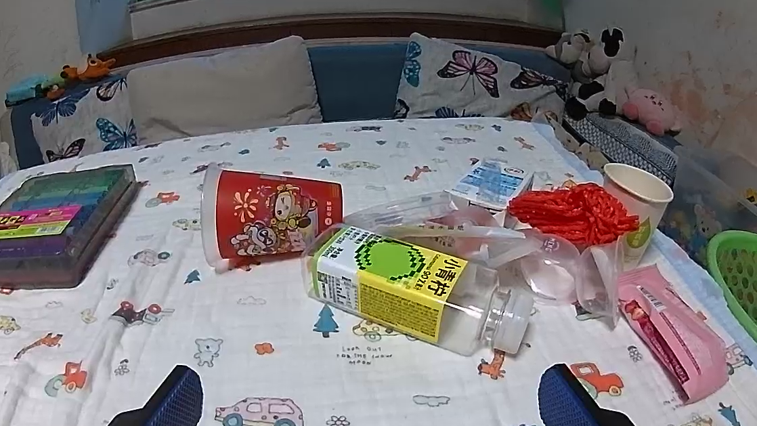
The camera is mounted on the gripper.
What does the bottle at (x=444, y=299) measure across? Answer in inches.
2.4 inches
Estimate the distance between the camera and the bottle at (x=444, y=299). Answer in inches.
10.1 inches
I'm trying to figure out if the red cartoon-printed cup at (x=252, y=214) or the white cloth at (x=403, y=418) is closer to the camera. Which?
The white cloth
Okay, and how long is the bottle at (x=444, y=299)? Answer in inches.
6.2 inches
